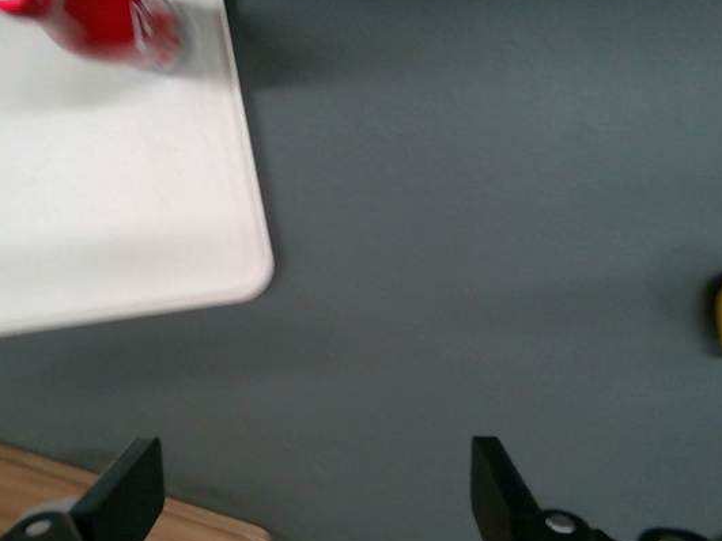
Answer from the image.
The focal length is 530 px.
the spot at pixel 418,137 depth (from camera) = 40.2 centimeters
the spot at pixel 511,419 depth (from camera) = 48.1 centimeters
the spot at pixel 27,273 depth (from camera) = 41.5 centimeters
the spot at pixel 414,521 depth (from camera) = 50.9 centimeters
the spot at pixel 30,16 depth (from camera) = 21.3 centimeters
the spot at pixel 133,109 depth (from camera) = 38.3 centimeters
